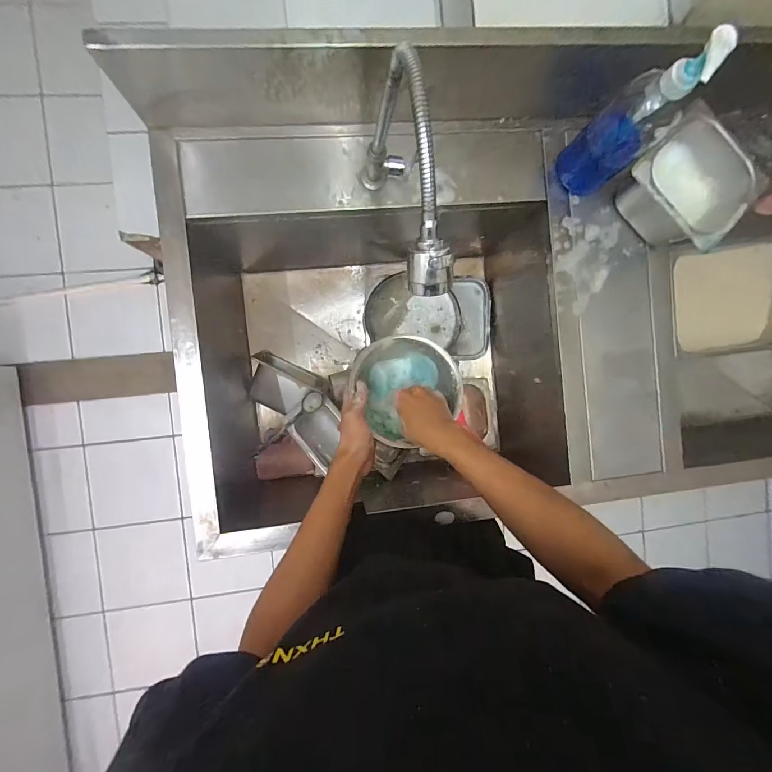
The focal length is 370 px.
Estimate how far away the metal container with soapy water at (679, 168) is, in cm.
61.6
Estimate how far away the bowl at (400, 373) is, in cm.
60.4
